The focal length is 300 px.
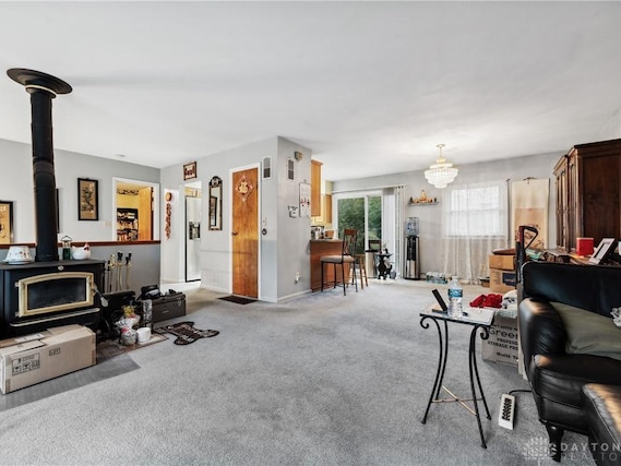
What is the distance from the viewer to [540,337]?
1620 millimetres

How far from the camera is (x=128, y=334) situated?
2.71 metres

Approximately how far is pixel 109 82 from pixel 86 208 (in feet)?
10.8

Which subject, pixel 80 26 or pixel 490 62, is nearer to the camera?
pixel 80 26

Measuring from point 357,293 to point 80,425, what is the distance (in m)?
4.17

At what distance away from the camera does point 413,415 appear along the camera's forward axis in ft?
5.71

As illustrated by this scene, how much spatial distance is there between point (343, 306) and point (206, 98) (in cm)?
311

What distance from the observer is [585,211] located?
3.37 meters

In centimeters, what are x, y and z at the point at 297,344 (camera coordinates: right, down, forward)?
(-13, 104, 280)

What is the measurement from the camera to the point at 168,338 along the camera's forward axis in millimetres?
2890

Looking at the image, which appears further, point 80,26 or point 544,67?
point 544,67

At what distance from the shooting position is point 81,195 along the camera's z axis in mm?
4991

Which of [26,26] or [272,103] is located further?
[272,103]

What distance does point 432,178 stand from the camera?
502 cm

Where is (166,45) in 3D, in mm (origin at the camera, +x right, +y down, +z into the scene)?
(-1071, -1391, 2168)

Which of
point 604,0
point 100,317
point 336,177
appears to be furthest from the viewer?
point 336,177

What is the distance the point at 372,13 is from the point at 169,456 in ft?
8.88

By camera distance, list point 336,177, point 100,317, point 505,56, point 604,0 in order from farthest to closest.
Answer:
point 336,177, point 100,317, point 505,56, point 604,0

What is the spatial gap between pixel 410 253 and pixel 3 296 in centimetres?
653

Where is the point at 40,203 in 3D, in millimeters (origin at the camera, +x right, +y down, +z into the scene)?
(-2363, -259, 2502)

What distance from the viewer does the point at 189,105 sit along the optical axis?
3227 mm

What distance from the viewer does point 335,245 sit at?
555 centimetres

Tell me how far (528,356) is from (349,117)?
117 inches
